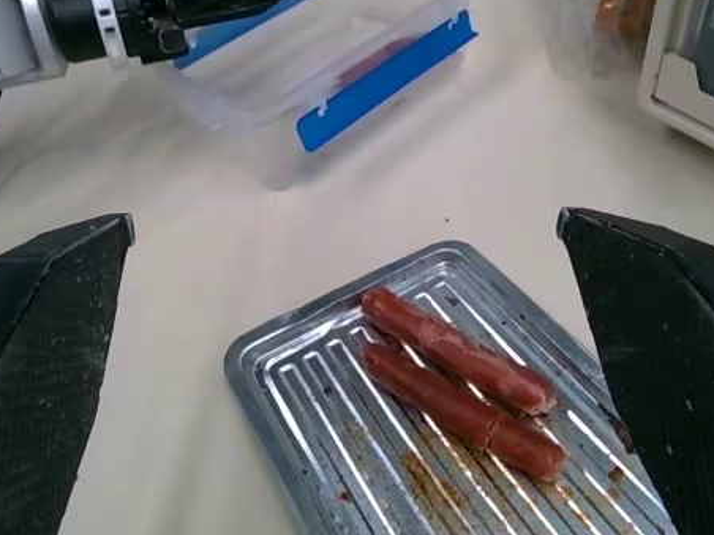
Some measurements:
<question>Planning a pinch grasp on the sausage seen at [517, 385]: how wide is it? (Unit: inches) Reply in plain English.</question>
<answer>Maybe 0.6 in.</answer>
